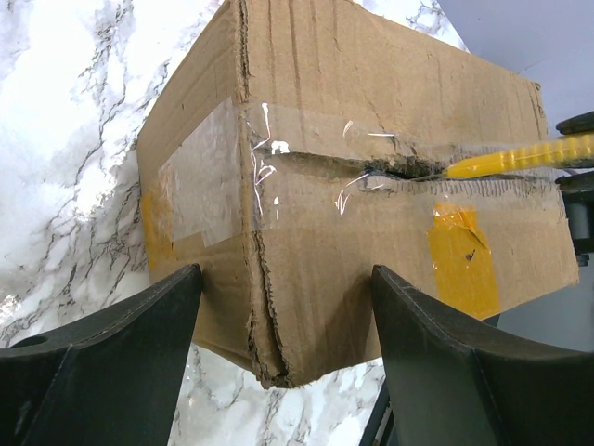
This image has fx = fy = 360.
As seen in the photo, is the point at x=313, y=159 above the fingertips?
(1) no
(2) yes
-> 2
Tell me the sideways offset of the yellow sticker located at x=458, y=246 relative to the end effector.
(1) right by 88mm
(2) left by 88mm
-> 1
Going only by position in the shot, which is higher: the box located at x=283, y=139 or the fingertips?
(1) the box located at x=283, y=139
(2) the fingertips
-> 1
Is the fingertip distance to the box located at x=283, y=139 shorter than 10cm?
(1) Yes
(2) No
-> 1
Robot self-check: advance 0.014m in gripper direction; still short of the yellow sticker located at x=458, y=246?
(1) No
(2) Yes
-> 2
